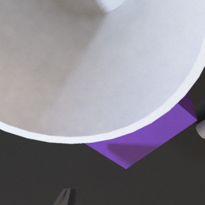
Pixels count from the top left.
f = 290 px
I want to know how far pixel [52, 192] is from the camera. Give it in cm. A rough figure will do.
24 centimetres

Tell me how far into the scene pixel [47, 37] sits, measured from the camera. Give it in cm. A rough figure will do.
13 centimetres

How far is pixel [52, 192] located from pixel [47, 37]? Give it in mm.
156 millimetres

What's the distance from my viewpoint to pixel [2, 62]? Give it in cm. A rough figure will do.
10 centimetres

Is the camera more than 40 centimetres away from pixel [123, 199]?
no

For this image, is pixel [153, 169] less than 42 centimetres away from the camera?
yes

